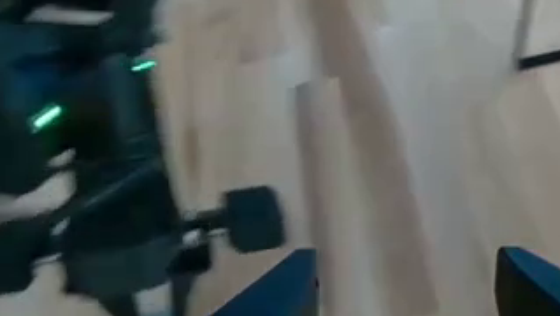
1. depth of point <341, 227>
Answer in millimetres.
about 451 millimetres
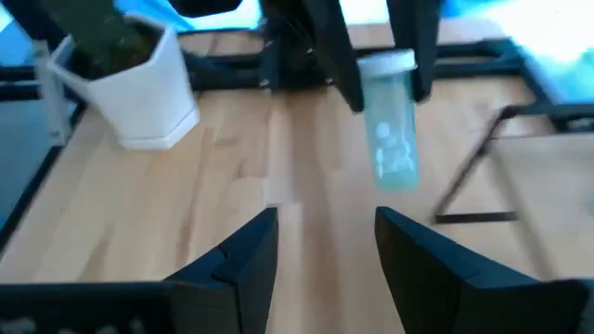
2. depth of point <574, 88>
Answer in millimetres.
about 448 millimetres
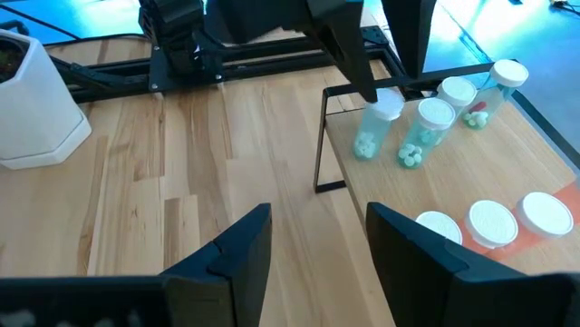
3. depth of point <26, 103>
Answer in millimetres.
about 348 millimetres
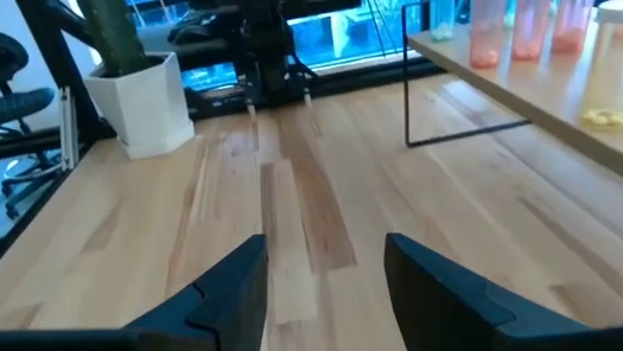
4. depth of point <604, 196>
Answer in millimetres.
about 382 millimetres
